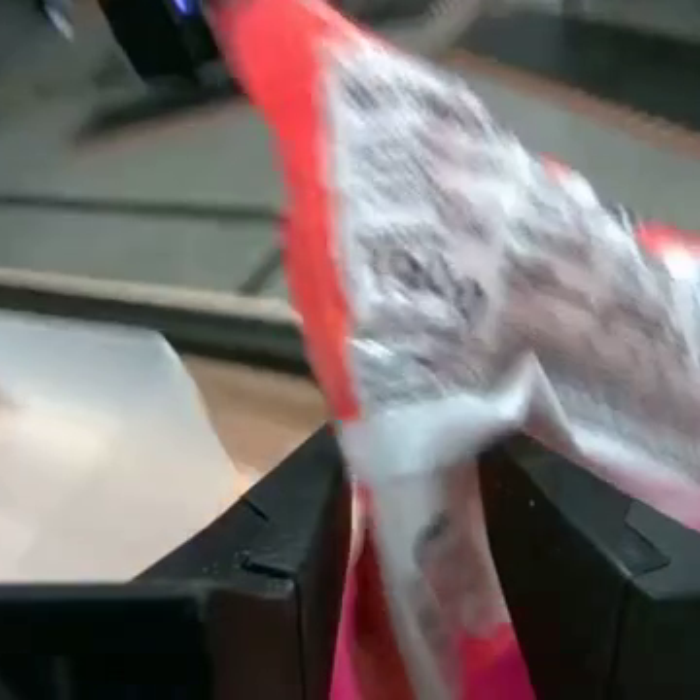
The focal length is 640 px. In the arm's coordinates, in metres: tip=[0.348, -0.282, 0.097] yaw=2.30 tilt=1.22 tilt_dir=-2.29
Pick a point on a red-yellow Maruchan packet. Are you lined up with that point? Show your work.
Red-yellow Maruchan packet: pixel (514, 312)
Where the gripper would land, going straight down: (429, 458)
Error right in the picture: about 0.020 m
Error up in the picture: about 0.010 m
Picture right, in the arm's axes = (cos(yaw), sin(yaw)) = (cos(2.30), sin(2.30)) = (-0.666, 0.746)
Picture up, in the arm's axes = (-sin(yaw), cos(yaw)) = (-0.746, -0.666)
Move = error right * picture right + error up * picture up = 0.020 * (-0.666, 0.746) + 0.010 * (-0.746, -0.666) = (-0.021, 0.008) m
New position = tip + move = (0.348, -0.282) + (-0.021, 0.008) = (0.327, -0.274) m
Distance to move = sqrt((-0.021)^2 + 0.008^2) = 0.022 m
Lined up (within 0.02 m)? 0.022 >= 0.02, so no
